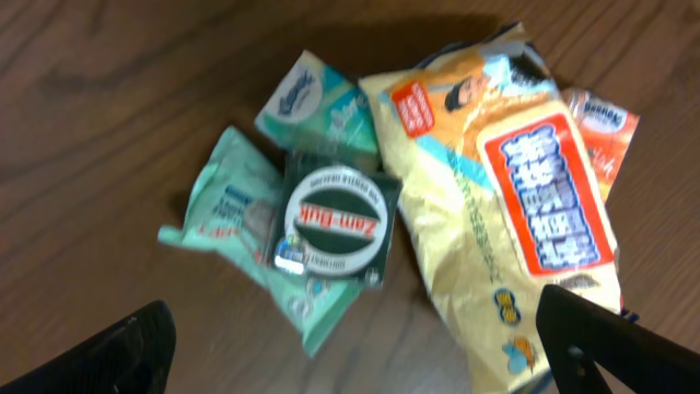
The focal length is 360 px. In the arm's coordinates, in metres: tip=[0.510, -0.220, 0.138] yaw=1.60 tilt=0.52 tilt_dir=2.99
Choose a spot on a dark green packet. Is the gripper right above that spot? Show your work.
Dark green packet: at (334, 223)
Spot straight below the gripper: (329, 276)
Error right in the image ≈ 0.002 m
Error up in the image ≈ 0.028 m
Image right, in the arm's axes = (cos(yaw), sin(yaw)) = (cos(1.60), sin(1.60)) = (-0.029, 1.000)
Image up, in the arm's axes = (-sin(yaw), cos(yaw)) = (-1.000, -0.029)
Move = error right * image right + error up * image up = 0.002 * (-0.029, 1.000) + 0.028 * (-1.000, -0.029) = (-0.028, 0.001) m
New position = tip + move = (0.510, -0.220) + (-0.028, 0.001) = (0.482, -0.219) m
Length of the move = sqrt((-0.028)^2 + 0.001^2) = 0.028 m
Lined up (within 0.02 m)? 0.028 >= 0.02, so no
